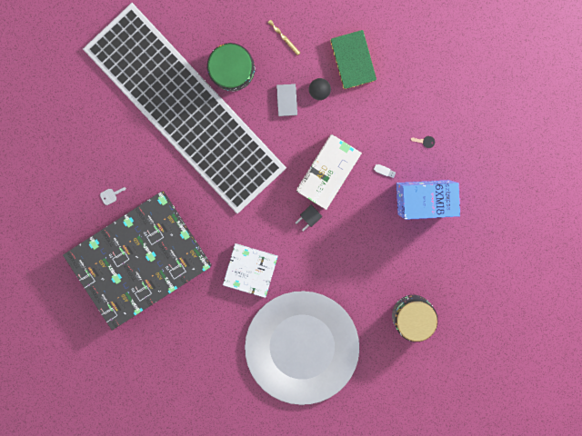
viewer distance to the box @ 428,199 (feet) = 9
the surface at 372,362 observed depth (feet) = 10
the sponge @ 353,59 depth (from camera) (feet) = 10
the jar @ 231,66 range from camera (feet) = 9
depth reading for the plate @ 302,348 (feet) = 10
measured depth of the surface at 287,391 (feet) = 10
